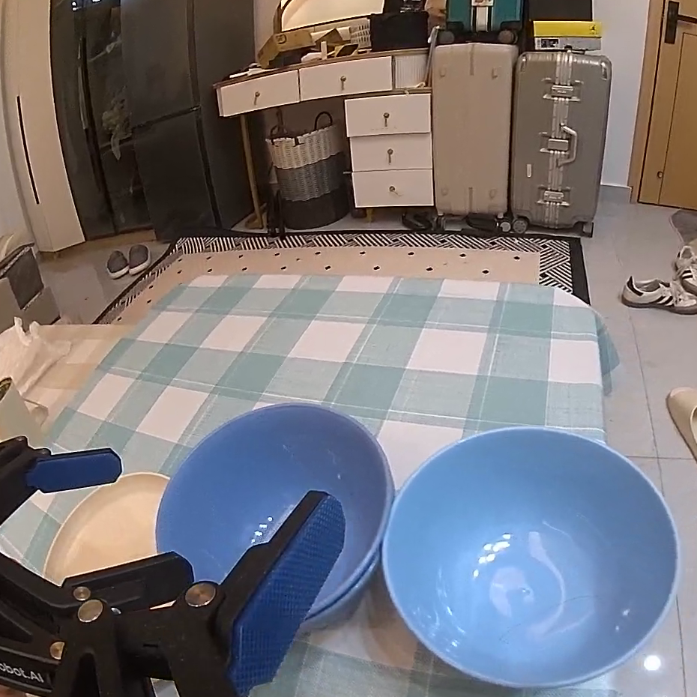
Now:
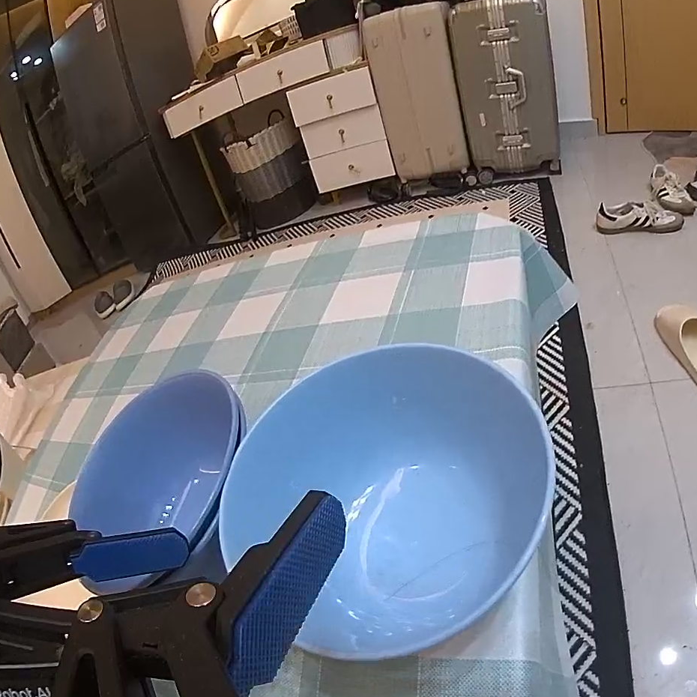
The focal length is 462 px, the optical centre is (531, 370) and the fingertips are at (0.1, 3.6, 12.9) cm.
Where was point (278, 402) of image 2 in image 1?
[427, 461]
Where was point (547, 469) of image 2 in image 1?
[673, 551]
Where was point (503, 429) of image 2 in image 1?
[629, 512]
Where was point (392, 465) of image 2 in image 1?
[523, 524]
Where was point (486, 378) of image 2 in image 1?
[616, 470]
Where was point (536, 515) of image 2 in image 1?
[665, 583]
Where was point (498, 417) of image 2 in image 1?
[622, 502]
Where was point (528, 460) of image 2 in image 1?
[651, 539]
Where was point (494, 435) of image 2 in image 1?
[619, 515]
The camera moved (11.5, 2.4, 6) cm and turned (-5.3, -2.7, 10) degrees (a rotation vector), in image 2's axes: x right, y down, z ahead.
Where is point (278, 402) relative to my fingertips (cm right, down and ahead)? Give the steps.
Same point in image 1: (427, 461)
Lens distortion: too large to triangulate
Depth ≈ 25.9 cm
Right of the camera ≈ -16.0 cm
Down from the camera ≈ 2.1 cm
Offset = (right, down, depth) − fingertips = (-16.0, 2.1, 25.9) − (0.1, 3.6, 12.9) = (-16.1, -1.5, 13.0) cm
Between the fingers? no
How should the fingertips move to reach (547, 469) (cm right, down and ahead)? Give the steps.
Same point in image 1: (673, 551)
Lens distortion: too large to triangulate
Depth ≈ 21.4 cm
Right of the camera = (x − centre x) × depth / focal length = (547 − 531) × 21.4 / 462 = 0.7 cm
Down from the camera = (y − centre y) × depth / focal length = (469 − 370) × 21.4 / 462 = 4.6 cm
Offset = (right, down, depth) − fingertips = (0.7, 4.6, 21.4) − (0.1, 3.6, 12.9) = (0.6, 1.0, 8.5) cm
Between the fingers? no
